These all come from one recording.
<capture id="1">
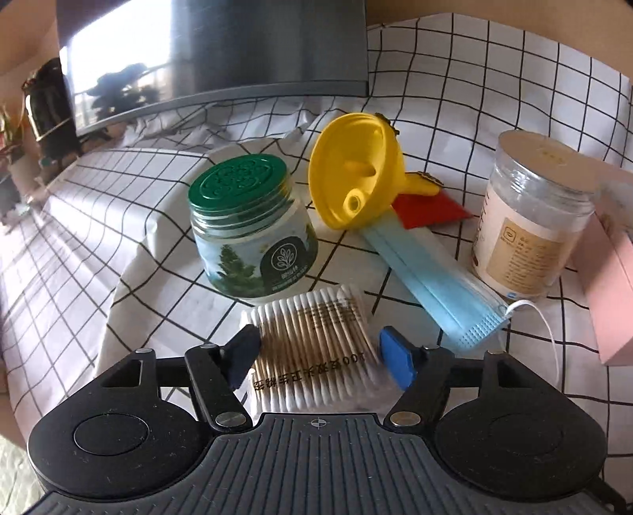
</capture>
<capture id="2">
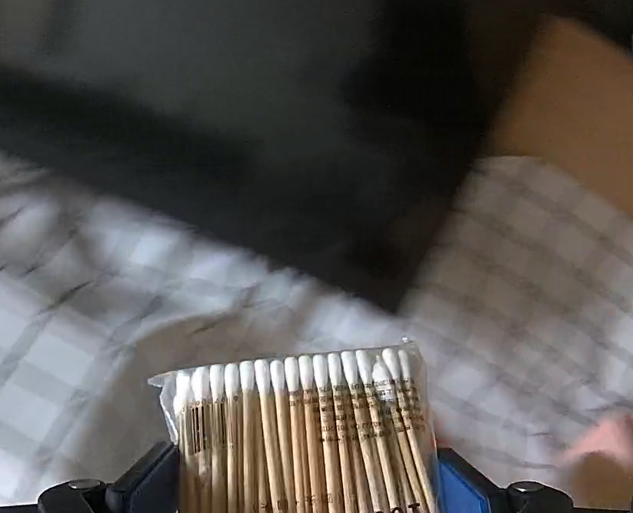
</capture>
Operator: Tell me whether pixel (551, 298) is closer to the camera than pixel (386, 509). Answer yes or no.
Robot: no
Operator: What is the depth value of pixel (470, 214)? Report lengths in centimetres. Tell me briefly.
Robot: Close to 46.1 cm.
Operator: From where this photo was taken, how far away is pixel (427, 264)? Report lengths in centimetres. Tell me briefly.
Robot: Roughly 34.9 cm from the viewpoint.
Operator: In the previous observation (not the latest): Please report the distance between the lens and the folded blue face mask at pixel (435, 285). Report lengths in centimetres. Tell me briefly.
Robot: Around 18.3 cm.
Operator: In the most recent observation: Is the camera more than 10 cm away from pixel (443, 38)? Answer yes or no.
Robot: yes
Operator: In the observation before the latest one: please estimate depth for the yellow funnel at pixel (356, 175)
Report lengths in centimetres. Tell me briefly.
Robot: I'd say 25.2 cm.
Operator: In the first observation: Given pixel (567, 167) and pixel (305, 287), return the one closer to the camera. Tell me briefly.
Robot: pixel (567, 167)
